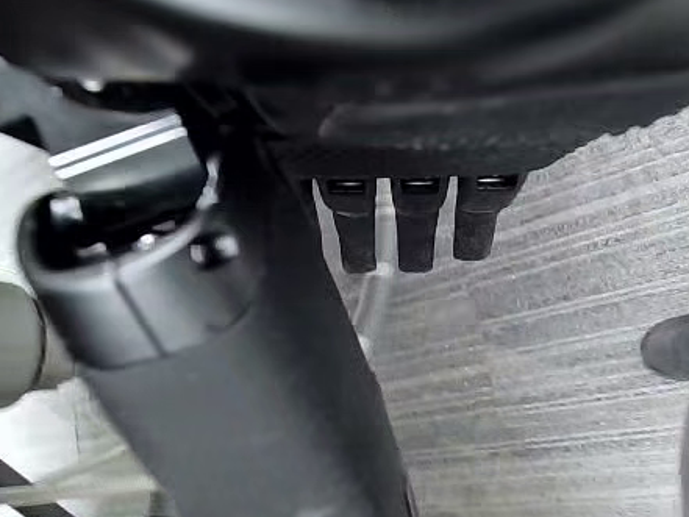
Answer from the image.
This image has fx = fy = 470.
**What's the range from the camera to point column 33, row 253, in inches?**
2.1

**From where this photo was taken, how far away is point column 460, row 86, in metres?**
0.049

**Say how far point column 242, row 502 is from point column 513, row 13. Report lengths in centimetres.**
6.6

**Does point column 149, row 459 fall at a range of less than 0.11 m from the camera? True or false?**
True.

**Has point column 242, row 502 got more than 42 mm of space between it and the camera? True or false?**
True.

